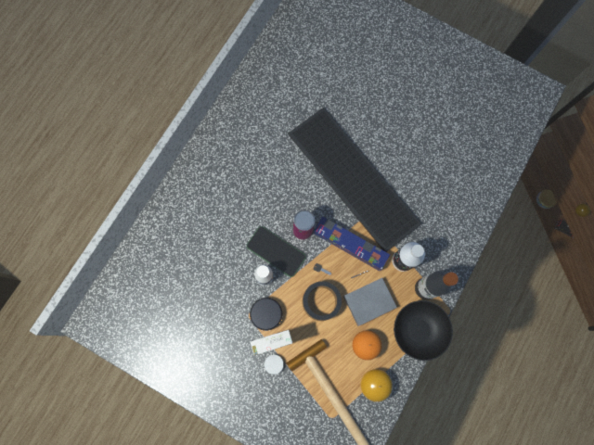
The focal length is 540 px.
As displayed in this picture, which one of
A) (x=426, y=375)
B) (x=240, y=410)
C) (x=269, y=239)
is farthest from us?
(x=426, y=375)

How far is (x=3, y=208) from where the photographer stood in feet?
7.98

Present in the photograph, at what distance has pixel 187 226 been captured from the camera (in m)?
1.47

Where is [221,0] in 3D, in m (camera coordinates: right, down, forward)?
(-0.377, -1.107, 2.687)

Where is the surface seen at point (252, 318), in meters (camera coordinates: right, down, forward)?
(-0.114, 0.248, 1.390)

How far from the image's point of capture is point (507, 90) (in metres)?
1.59

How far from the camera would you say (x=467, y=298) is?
239.5 centimetres

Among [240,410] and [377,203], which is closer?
[240,410]

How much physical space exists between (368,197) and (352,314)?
0.33 m

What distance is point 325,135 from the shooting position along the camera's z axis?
1.52m

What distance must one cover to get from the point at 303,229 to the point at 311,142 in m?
0.30

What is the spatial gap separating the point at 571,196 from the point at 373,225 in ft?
4.21

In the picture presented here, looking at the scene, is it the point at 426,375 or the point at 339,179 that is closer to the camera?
the point at 339,179

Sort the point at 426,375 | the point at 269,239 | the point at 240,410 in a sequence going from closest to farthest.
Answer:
the point at 240,410 → the point at 269,239 → the point at 426,375

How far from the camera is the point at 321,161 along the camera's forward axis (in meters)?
1.51

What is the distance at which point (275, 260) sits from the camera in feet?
4.76

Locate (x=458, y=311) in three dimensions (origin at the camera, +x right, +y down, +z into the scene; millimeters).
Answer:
(714, 397, 2382)

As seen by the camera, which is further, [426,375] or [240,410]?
[426,375]

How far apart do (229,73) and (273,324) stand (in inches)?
28.36

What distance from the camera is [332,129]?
1.53 metres

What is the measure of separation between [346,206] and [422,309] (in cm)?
34.5

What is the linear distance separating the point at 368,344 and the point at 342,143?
1.838ft

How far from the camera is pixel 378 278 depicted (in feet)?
4.78
